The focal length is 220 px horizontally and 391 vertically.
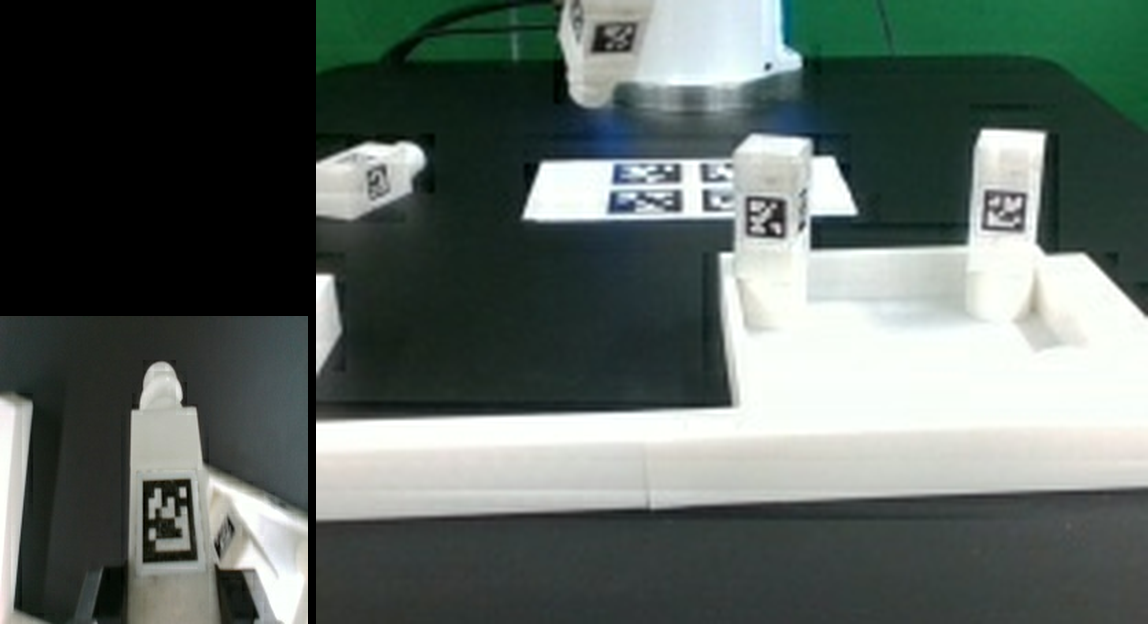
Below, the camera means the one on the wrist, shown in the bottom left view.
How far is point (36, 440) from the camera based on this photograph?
23.8cm

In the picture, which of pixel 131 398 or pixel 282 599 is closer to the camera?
pixel 131 398

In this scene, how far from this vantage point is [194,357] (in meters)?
0.230

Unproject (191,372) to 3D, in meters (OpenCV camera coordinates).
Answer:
(0.038, -0.057, 0.232)

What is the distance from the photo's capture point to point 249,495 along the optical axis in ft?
0.803

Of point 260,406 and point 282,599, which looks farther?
point 282,599

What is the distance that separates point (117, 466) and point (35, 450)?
90mm

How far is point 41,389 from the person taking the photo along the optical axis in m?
0.232

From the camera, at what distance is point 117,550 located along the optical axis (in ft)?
0.837

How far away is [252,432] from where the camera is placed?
0.789 ft

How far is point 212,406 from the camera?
0.236 m

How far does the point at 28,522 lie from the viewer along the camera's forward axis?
249mm

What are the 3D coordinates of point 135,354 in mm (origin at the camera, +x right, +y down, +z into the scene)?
(-22, -68, 229)

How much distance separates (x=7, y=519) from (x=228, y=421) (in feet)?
0.795

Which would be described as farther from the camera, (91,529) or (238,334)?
(91,529)

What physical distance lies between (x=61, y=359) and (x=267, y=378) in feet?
0.719

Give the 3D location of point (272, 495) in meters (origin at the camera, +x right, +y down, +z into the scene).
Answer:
(0.134, 0.018, 0.250)

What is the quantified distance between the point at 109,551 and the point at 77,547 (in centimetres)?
3.7

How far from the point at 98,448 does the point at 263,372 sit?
7.25 inches

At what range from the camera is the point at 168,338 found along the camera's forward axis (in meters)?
0.228

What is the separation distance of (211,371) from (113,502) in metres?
0.135
